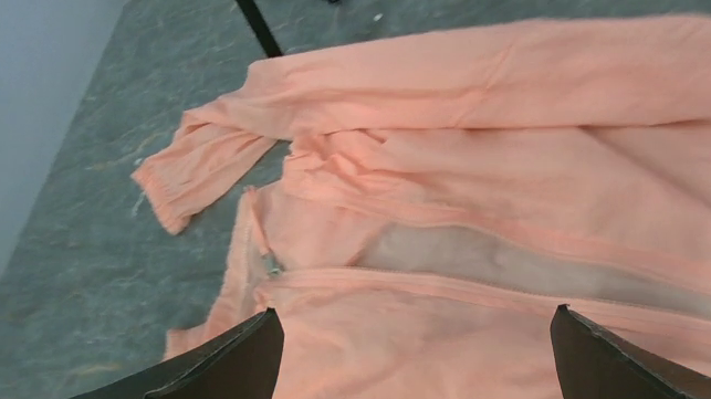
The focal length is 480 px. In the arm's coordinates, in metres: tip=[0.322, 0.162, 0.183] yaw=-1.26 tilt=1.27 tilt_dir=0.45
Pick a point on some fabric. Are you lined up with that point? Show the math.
Fabric: at (627, 168)
Where the gripper would land if lowered vertically: (524, 376)
Gap right in the image ≈ 0.072 m
Gap up in the image ≈ 0.121 m
Image right, in the arm's axes = (cos(yaw), sin(yaw)) = (cos(-1.26), sin(-1.26)) = (0.306, -0.952)
Image up, in the arm's axes = (-sin(yaw), cos(yaw)) = (0.952, 0.306)
Move = gap right × image right + gap up × image up = 0.072 × (0.306, -0.952) + 0.121 × (0.952, 0.306) = (0.137, -0.032) m
Target = tip + move = (0.322, 0.162) + (0.137, -0.032) = (0.459, 0.130) m
Distance to move = √(0.137² + (-0.032)²) = 0.141 m
Lined up (within 0.02 m)? 0.141 ≥ 0.02, so no
